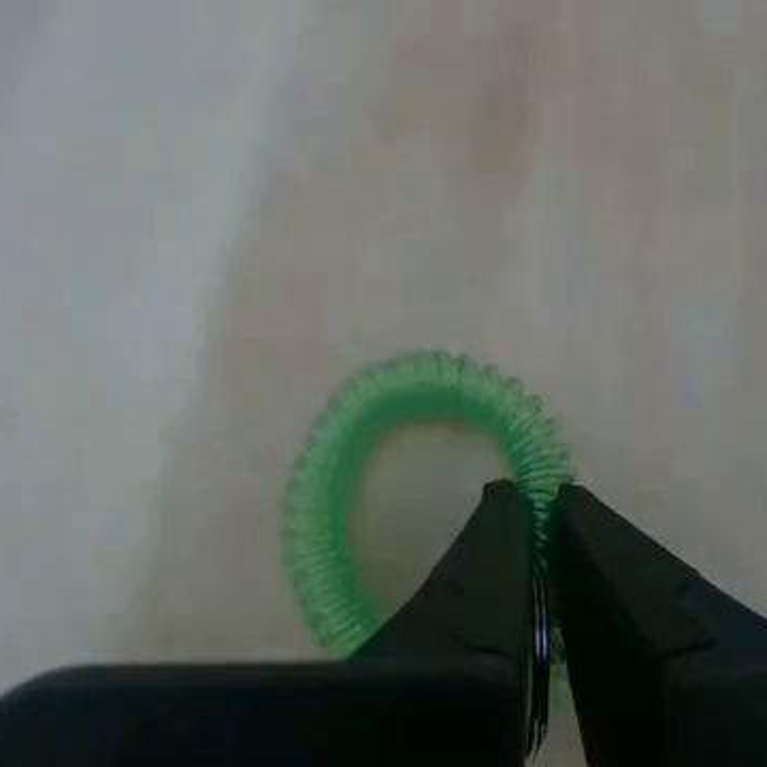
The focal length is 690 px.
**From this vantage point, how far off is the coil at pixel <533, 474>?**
Close to 11.1 cm.

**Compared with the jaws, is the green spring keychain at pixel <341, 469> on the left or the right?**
Pretty sure it's left.

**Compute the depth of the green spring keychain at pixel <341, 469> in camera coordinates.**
That's 11.1 cm.

